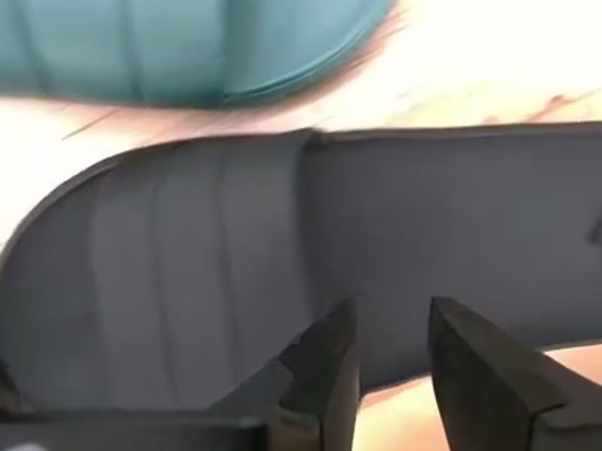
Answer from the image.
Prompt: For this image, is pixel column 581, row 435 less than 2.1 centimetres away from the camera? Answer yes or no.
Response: No.

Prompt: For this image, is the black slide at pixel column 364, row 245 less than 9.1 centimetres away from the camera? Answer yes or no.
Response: No.

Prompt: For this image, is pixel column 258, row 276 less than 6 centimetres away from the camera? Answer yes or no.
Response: No.

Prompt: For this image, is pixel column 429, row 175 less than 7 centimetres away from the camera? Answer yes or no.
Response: No.

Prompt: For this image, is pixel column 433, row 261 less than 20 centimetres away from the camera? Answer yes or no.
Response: Yes.

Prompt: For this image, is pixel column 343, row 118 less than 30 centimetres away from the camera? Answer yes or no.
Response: Yes.

